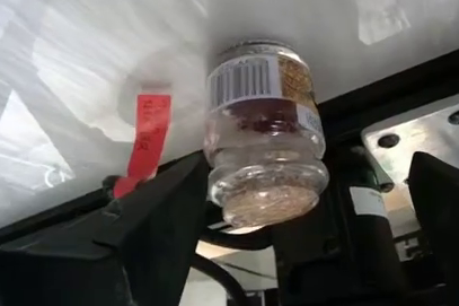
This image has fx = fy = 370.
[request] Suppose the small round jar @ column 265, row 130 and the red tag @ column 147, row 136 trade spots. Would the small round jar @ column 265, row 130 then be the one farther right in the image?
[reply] no
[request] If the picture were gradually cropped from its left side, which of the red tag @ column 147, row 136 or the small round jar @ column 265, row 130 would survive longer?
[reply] the small round jar
